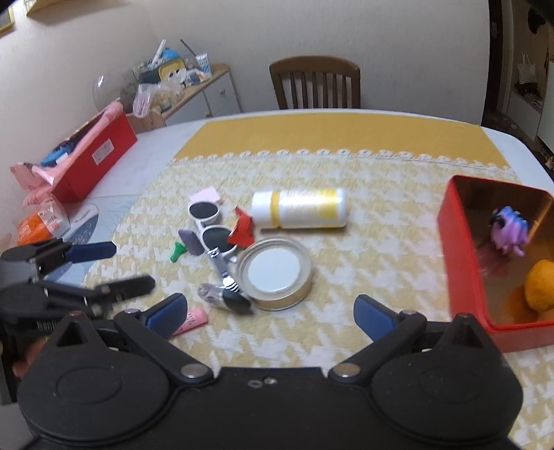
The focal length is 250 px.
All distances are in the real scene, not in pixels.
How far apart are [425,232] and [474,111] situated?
1.200 metres

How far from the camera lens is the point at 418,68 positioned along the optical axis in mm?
838

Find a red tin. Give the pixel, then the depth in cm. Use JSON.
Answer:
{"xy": [461, 256], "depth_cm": 19.0}

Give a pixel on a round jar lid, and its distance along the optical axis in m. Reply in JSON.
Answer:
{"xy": [275, 273], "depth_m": 0.252}

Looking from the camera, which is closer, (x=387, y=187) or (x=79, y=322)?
(x=79, y=322)

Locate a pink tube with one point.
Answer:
[192,320]

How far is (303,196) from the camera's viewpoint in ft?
0.923

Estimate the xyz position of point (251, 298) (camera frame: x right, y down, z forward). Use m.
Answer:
(-0.019, 0.059, 0.242)

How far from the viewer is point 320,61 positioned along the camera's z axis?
881mm

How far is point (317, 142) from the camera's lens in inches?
17.09

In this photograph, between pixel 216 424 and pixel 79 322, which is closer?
pixel 216 424

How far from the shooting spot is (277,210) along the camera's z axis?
28.6 centimetres

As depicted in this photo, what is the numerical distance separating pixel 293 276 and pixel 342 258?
63mm

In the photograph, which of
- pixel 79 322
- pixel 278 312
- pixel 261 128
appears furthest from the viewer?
pixel 261 128

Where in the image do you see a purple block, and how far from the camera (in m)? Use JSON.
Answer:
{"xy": [190, 241], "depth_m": 0.300}

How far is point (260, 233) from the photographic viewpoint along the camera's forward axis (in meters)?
0.319

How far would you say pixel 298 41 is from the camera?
89.7 centimetres

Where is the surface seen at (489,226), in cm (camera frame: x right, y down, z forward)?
(27.6, -1.3, 24.0)

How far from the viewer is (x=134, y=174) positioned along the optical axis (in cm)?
52.6

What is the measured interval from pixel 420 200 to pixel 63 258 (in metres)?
0.422

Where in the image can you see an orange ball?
[542,286]

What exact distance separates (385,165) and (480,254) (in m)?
0.198

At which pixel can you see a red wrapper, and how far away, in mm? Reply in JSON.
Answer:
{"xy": [242, 228], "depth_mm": 301}
